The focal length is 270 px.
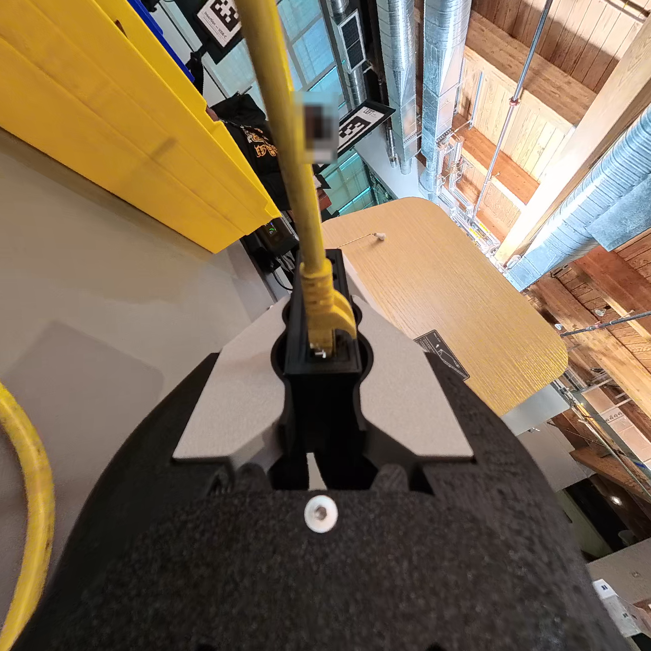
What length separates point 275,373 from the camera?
8.6cm

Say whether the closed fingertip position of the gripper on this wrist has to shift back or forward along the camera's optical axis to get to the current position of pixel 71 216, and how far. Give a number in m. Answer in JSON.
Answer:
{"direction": "forward", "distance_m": 0.035}

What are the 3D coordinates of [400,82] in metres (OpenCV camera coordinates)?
(0.999, -3.241, 3.649)

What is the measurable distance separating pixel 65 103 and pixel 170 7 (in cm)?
497.0

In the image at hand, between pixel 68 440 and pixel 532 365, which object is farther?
pixel 532 365

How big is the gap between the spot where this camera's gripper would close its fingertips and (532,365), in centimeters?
32.8

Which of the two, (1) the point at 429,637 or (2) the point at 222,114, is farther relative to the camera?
(2) the point at 222,114

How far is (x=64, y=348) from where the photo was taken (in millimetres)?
133

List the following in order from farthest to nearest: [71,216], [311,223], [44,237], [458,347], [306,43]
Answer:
[306,43], [458,347], [71,216], [44,237], [311,223]

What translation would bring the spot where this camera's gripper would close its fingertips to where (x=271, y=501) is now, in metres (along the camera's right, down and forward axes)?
(-0.009, 0.048, -0.101)

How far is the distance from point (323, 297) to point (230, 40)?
6.034ft

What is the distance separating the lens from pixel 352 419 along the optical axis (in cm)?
9.3

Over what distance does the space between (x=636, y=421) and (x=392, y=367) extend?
691.1cm

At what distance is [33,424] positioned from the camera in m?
0.11

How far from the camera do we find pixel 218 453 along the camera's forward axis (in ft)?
0.21

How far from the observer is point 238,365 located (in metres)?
0.09

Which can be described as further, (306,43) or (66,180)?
(306,43)

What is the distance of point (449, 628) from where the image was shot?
3.8cm

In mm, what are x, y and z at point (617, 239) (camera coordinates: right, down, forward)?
(2217, -650, 2073)

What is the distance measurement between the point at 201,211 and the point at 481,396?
376 millimetres

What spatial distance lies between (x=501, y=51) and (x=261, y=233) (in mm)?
3944

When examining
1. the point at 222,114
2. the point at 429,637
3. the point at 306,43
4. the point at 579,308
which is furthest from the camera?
the point at 306,43

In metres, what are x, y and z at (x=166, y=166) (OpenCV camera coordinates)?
(-0.139, -0.139, 0.239)

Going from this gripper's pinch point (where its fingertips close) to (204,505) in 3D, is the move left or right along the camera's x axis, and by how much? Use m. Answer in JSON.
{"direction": "left", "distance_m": 0.022}

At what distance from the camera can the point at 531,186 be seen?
3629 millimetres

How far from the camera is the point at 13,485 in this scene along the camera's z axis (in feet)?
0.30

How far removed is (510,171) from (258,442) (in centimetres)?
497.4
